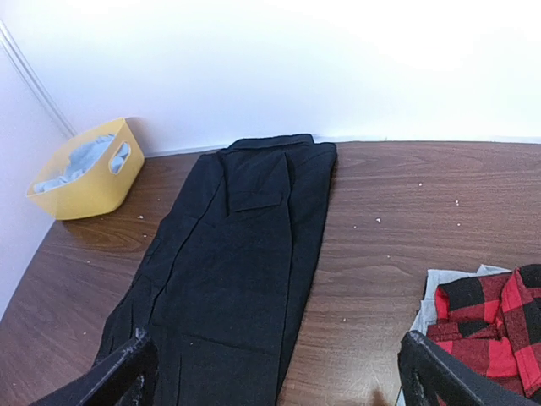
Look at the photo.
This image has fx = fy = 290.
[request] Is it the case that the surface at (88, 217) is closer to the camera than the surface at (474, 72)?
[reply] No
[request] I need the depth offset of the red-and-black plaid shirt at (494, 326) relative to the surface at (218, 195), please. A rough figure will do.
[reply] About -266 mm
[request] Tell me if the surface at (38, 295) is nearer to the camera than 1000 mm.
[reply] Yes
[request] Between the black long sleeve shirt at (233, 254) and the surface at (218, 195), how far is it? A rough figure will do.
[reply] About 119 mm
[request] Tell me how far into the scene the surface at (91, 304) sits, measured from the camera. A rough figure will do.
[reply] About 391 mm
